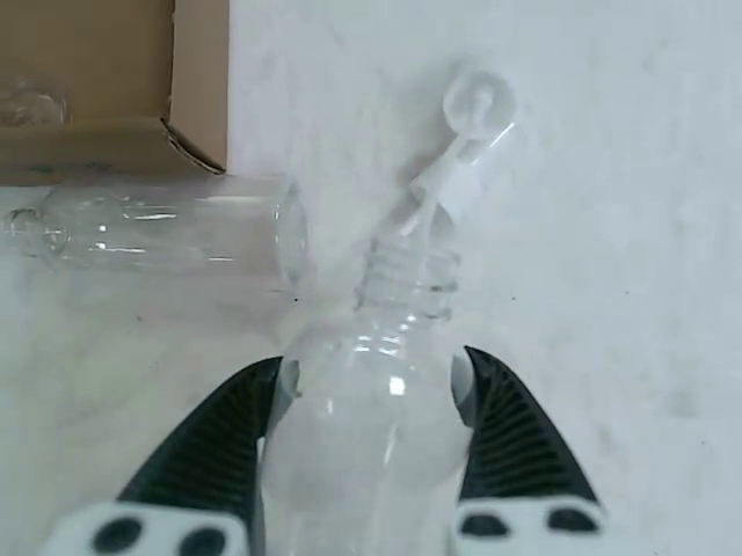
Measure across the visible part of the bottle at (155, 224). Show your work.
Physical size ≈ 3.6 cm
Endpoints: (154, 273), (157, 185)
Apparent size = √((157 − 154)² + (273 − 185)²) = 88 px
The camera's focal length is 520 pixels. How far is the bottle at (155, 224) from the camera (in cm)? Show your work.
Distance from the camera = focal length × physical size ÷ apparent size = 520 × 3.6 ÷ 88 = 21.3 cm
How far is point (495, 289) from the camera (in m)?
0.198
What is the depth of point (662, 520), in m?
0.187
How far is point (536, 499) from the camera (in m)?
0.082
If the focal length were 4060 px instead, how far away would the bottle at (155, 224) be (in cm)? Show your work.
Distance from the camera = focal length × physical size ÷ apparent size = 4060 × 3.6 ÷ 88 = 166.1 cm
